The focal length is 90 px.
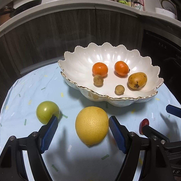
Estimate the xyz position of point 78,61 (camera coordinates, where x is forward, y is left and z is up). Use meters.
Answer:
(0.275, 0.038, 0.097)

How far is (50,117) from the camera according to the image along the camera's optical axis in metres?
0.13

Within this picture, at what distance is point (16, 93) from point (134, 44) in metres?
0.84

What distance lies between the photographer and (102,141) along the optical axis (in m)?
0.13

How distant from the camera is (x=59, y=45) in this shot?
0.46 meters

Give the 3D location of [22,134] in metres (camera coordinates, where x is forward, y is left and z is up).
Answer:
(0.125, 0.146, -0.096)

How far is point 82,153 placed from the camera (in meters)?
0.12

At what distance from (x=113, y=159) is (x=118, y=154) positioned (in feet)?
0.04

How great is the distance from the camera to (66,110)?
179mm

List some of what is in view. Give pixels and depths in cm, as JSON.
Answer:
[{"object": "large yellow citrus fruit", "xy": [92, 125], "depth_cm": 11.1}, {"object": "green apple", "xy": [46, 111], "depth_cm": 13.1}]

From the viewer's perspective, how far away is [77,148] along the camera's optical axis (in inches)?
4.86

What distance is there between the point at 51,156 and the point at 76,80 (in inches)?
7.17

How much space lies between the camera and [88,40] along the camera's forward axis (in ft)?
1.63

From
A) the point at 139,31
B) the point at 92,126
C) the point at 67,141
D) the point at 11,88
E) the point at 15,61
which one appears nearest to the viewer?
the point at 92,126

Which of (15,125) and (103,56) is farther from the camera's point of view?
(103,56)

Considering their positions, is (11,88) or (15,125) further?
(11,88)

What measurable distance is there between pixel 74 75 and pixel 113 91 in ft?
0.36

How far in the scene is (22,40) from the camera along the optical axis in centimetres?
33.1
